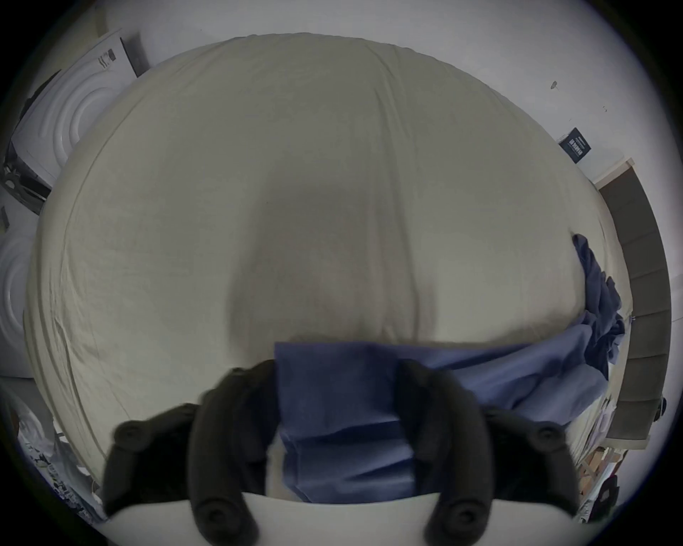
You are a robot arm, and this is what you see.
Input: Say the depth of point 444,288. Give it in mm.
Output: Around 128 millimetres
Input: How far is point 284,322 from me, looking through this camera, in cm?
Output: Around 11.2 centimetres
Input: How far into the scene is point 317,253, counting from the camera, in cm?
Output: Around 12.3 centimetres
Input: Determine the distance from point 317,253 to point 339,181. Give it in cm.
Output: Around 5.8 centimetres
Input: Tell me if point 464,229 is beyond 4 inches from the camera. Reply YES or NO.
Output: YES
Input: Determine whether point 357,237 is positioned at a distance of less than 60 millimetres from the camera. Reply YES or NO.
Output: NO
